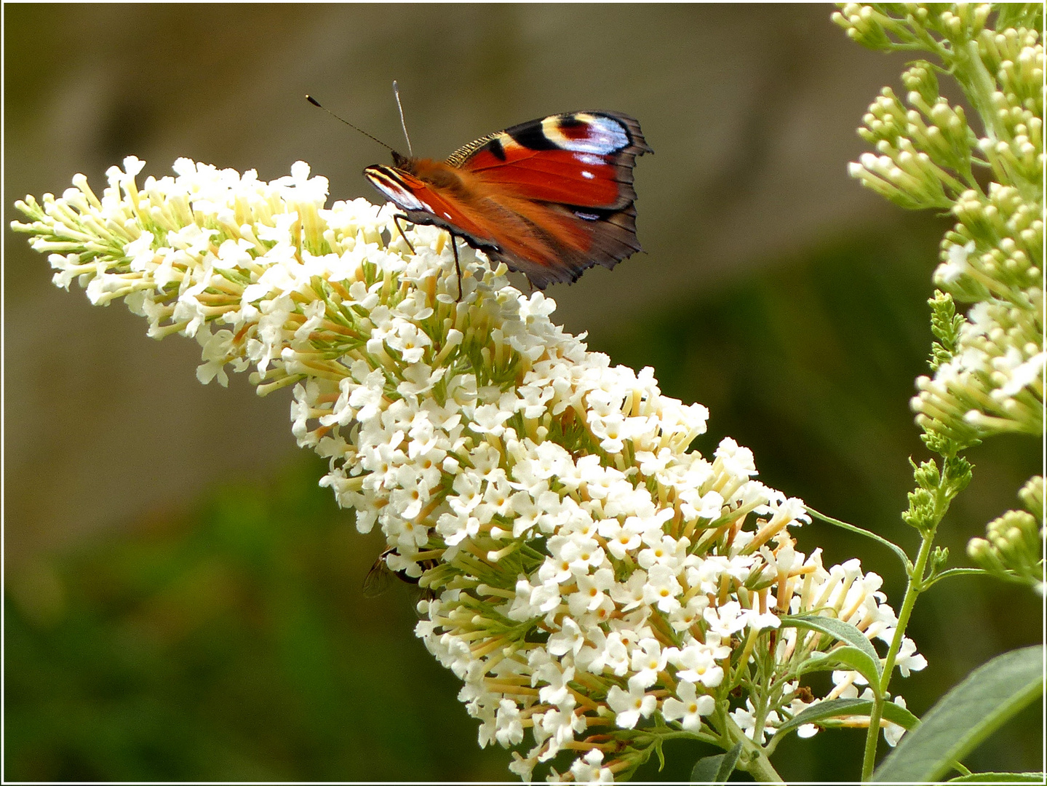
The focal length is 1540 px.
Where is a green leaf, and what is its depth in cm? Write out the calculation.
Location: (848, 709)
Edge pixels: (778, 726), (918, 718)
Size in pixels = sqrt((918 - 778)^2 + (726 - 718)^2) = 140 px
True size: about 1.8 cm
Distance = focal length * true size / size in pixels = 1540 * 1.8 / 140 = 19.8 cm
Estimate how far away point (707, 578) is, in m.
0.196
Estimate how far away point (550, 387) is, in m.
0.207
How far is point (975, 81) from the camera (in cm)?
19.1
